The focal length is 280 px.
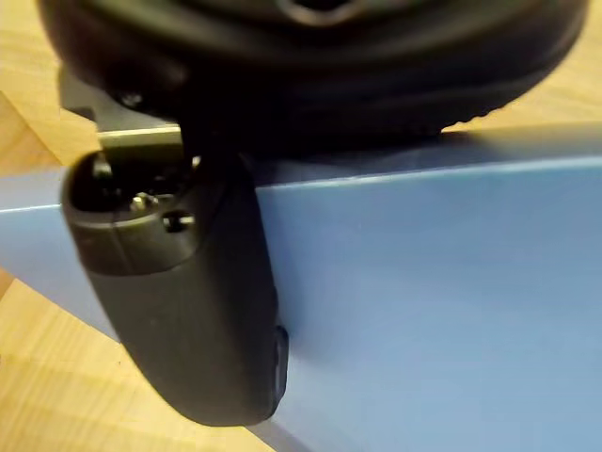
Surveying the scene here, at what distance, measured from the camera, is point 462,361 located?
0.321 ft

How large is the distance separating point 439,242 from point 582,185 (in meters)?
0.03

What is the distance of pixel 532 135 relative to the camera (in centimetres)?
6.6

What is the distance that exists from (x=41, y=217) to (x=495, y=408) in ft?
0.58

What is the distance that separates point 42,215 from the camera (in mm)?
87

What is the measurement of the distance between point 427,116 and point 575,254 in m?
0.05

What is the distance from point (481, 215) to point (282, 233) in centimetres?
4.7

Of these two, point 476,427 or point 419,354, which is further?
point 476,427

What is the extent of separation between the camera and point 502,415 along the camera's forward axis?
11.6 centimetres

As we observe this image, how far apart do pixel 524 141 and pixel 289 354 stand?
0.306 feet

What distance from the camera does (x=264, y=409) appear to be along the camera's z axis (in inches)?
3.10

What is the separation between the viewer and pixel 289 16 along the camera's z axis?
0.04 meters

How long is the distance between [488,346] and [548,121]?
21.4 centimetres

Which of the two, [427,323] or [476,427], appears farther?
[476,427]

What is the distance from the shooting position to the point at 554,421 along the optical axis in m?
0.12

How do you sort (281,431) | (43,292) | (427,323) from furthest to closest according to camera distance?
(281,431) > (43,292) > (427,323)

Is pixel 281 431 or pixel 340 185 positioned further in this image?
pixel 281 431

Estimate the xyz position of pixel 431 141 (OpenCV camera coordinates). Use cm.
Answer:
(2.9, -2.1, 6.6)

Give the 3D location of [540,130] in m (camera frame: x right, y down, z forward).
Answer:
(0.053, -0.023, 0.064)

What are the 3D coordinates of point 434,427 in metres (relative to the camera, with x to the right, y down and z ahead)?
(0.057, 0.088, 0.127)

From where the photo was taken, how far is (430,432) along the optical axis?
0.429 ft

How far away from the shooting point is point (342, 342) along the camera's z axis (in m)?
0.10

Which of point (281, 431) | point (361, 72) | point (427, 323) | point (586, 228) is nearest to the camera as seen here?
point (361, 72)
